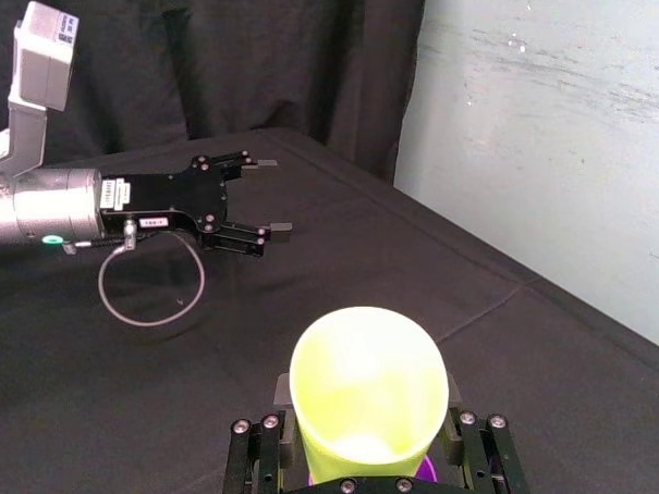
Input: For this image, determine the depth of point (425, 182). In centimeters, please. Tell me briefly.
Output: From the viewpoint of this photo, point (425, 182) is 97.8 cm away.
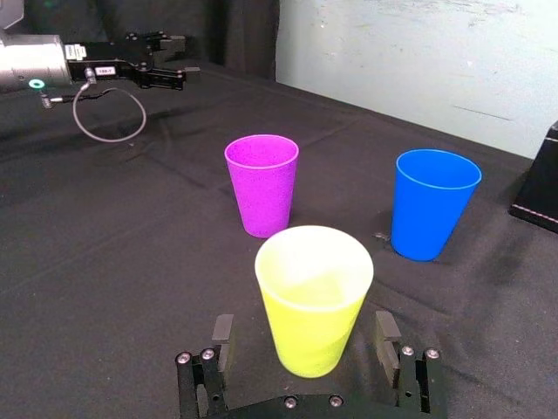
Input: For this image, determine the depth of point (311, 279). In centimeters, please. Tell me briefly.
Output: From the viewpoint of this photo, point (311, 279) is 22.2 cm away.
